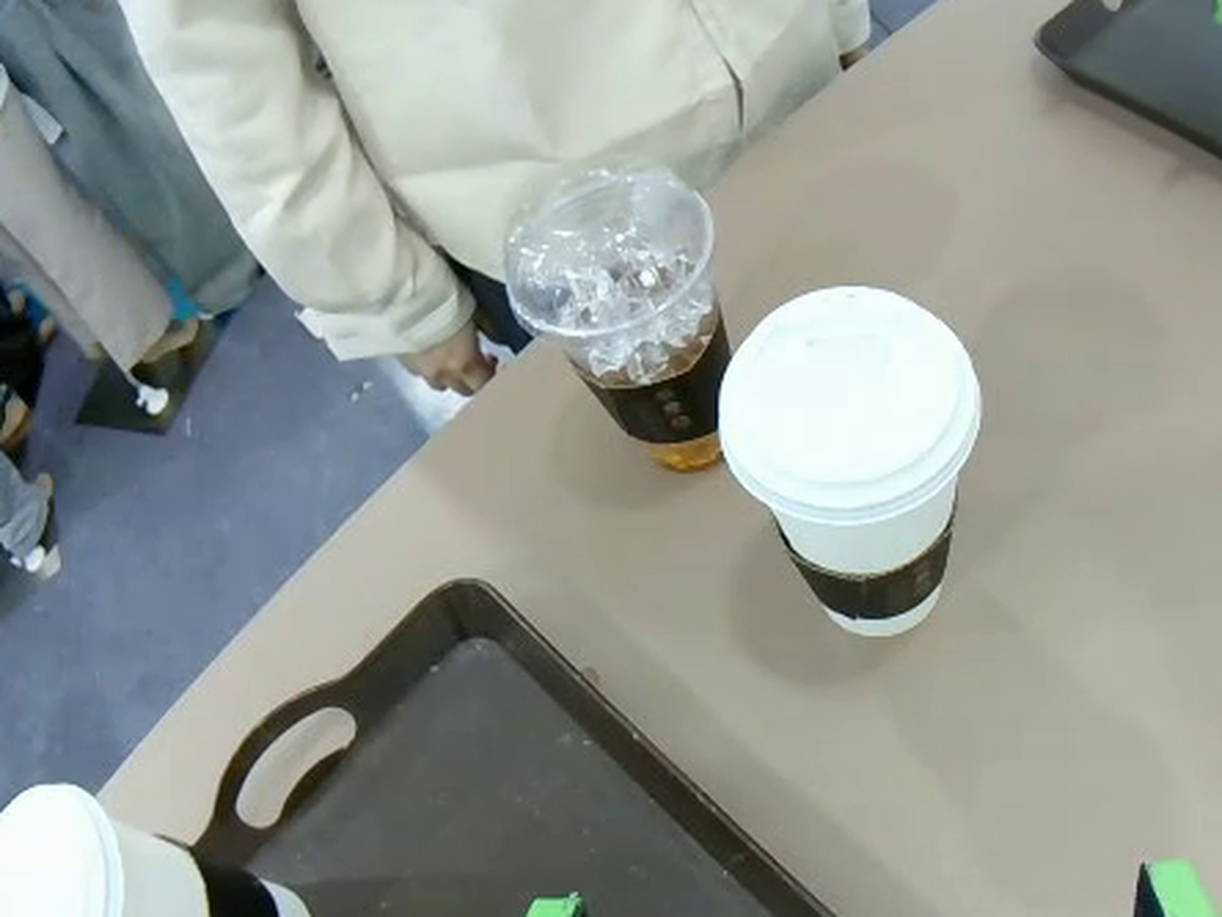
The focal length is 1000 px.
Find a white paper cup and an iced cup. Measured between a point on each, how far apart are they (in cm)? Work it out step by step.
White paper cup: at (854, 384), depth ≈ 32.7 cm
Iced cup: at (609, 254), depth ≈ 38.0 cm
Gap across the image ≈ 11.0 cm
Depth gap = 38.0 − 32.7 = 5.3 cm
Total distance = √(gap across the image² + depth gap²) = √(11.0² + 5.3²) = 12.2 cm
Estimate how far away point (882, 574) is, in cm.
38.4
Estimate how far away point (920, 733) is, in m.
0.446
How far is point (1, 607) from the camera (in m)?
1.795
